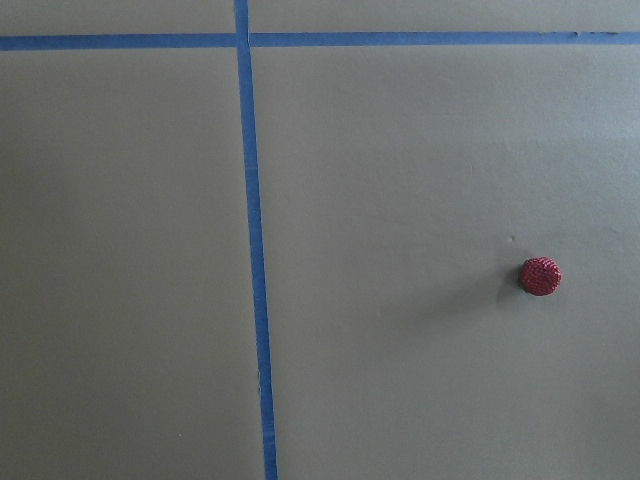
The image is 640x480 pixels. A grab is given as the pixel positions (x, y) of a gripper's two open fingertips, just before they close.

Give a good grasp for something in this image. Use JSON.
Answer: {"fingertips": [[509, 295], [556, 256]]}

